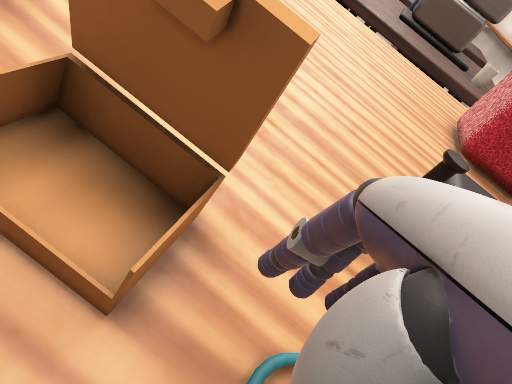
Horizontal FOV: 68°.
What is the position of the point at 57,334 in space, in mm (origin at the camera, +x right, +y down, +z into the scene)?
(-120, 86, 227)

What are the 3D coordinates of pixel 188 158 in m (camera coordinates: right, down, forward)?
(-0.054, -0.027, 0.304)

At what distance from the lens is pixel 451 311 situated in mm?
68

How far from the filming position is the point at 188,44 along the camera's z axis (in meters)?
0.231

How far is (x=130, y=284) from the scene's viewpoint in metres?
0.239

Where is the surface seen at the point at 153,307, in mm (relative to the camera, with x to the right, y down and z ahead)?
(-73, 83, 270)

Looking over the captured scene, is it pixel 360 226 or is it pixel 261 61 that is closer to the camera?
pixel 360 226

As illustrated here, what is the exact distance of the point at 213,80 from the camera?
24.1 centimetres

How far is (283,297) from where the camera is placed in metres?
0.339

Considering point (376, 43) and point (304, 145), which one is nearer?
point (304, 145)

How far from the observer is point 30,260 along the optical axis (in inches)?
9.69

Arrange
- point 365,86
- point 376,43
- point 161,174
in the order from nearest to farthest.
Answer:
point 161,174
point 365,86
point 376,43

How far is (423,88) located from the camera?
117.4cm

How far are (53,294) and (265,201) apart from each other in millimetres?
228

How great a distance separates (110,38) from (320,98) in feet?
1.552

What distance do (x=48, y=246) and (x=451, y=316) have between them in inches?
9.27

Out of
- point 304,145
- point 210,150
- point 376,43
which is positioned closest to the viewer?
point 210,150

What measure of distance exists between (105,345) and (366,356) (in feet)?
0.688

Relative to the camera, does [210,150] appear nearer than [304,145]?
Yes

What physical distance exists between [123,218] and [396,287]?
252 millimetres

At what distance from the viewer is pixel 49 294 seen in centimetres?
23.9

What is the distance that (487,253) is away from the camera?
0.068 m
